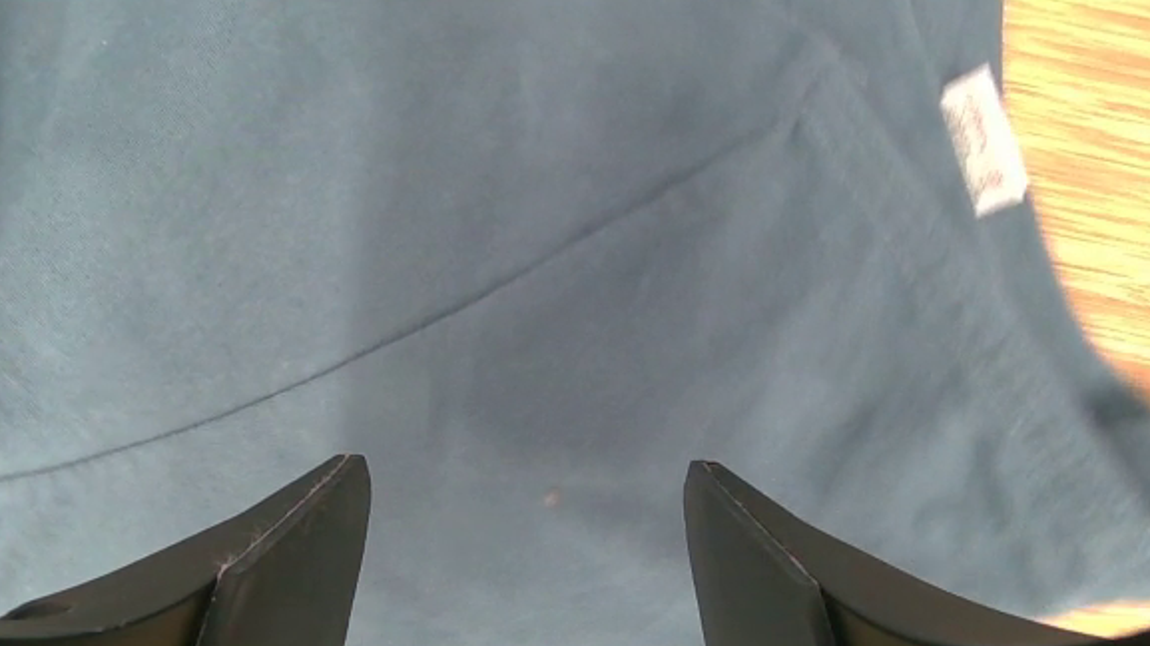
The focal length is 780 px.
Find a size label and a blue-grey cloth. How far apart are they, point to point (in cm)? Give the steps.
Size label: pixel (991, 156), depth ≈ 16.5 cm
Blue-grey cloth: pixel (535, 206), depth ≈ 17.0 cm
Gap across the image ≈ 9.8 cm
Depth gap = 17.0 - 16.5 = 0.5 cm
Distance = √(gap across the image² + depth gap²) = √(9.8² + 0.5²) = 9.8 cm
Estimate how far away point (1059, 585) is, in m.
0.184
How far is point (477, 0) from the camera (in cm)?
16.3
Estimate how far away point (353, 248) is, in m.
0.173
